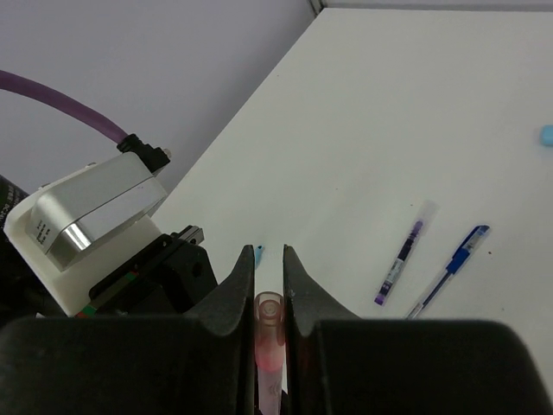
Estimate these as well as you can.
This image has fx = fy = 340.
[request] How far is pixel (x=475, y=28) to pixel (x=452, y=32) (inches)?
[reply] Taking depth into account, pixel (x=475, y=28) and pixel (x=452, y=32) are 1.3 in apart.
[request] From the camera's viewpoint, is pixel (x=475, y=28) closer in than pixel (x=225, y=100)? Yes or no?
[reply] yes
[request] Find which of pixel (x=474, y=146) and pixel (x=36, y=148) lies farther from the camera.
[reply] Depth comparison of pixel (x=474, y=146) and pixel (x=36, y=148): the farther is pixel (x=36, y=148).
